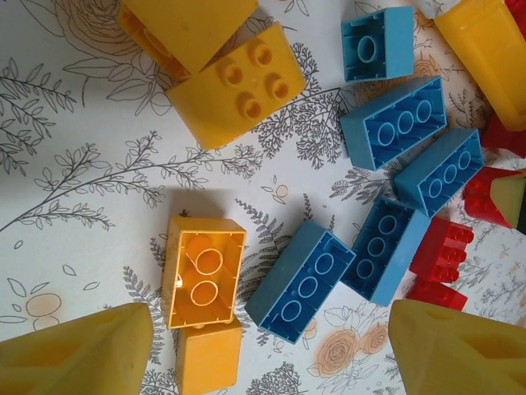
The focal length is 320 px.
After rotating the image a quarter turn to the right, would the yellow brick located at (207, 362) sit above or below the blue brick located at (315, 259)?

above

With y measured upward from the image's bottom edge, is the y of the orange-yellow lego located at (252, 81) greater than the y of the blue brick located at (315, 259)?

yes

